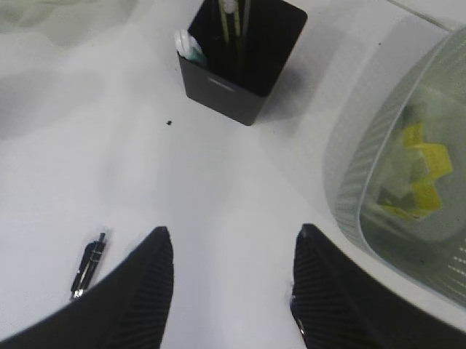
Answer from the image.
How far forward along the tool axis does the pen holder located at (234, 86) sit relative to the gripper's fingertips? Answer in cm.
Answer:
Still 16.1 centimetres.
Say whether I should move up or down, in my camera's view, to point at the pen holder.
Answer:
Should be up.
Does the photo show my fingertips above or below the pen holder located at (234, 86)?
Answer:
The fingertips appear below the pen holder located at (234, 86) in the photo.
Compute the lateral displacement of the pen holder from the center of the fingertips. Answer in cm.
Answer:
0.5 centimetres right, roughly.
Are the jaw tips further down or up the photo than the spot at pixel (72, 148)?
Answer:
In the photo, the jaw tips appear further down.
